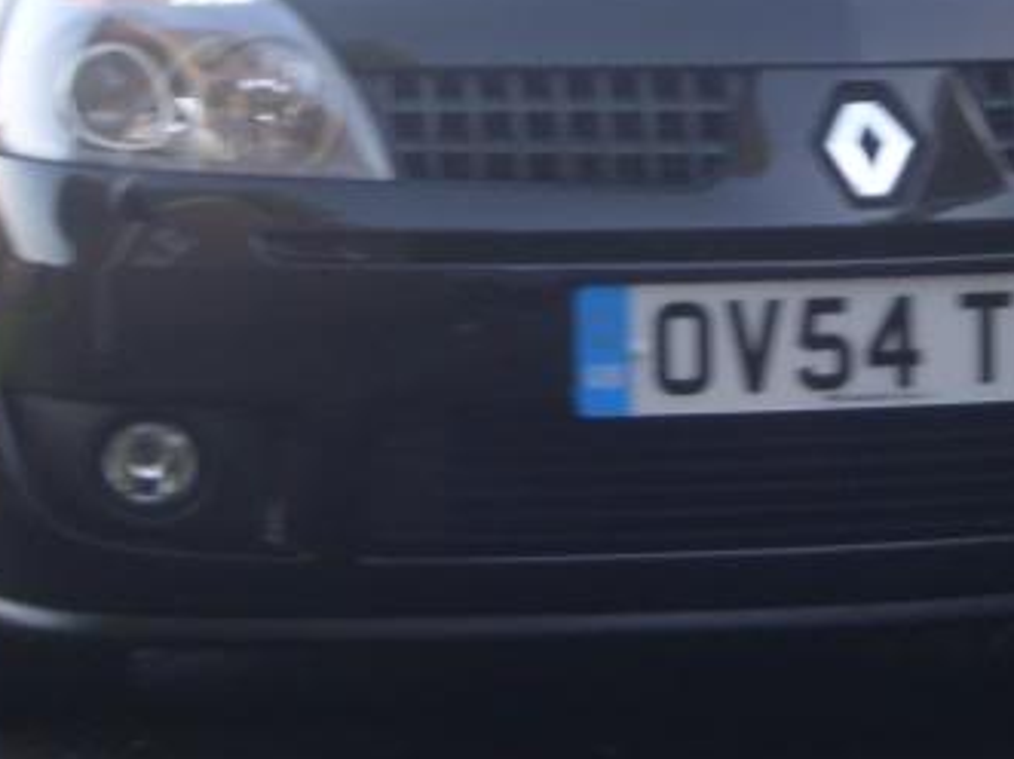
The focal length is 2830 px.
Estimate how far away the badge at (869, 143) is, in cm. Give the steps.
Edge pixels: (867, 94), (867, 204)
Physical span ≈ 9.3 cm
Span in pixels = 204 - 94 = 110 px
Depth = focal length × physical span / span in pixels = 2830 × 9.3 / 110 = 239.3 cm
